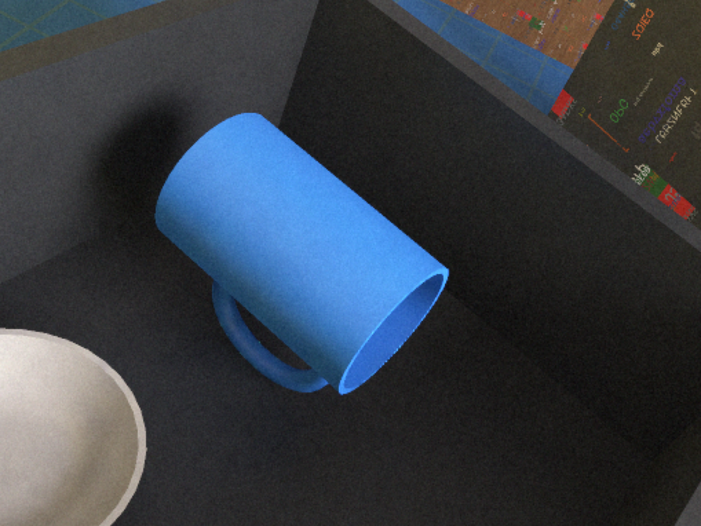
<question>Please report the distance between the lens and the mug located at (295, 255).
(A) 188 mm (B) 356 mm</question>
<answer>(B) 356 mm</answer>
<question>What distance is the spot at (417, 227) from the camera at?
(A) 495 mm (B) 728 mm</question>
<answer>(A) 495 mm</answer>
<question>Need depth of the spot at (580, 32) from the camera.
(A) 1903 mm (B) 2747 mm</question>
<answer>(B) 2747 mm</answer>
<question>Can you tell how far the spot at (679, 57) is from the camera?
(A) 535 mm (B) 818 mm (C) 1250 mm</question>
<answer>(A) 535 mm</answer>
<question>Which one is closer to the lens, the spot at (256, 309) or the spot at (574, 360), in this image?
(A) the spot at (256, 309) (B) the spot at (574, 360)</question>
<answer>(A) the spot at (256, 309)</answer>
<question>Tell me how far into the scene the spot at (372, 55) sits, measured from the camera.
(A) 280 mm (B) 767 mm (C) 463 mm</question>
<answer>(C) 463 mm</answer>
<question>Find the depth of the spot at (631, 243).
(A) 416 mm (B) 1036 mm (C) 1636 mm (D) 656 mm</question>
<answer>(A) 416 mm</answer>
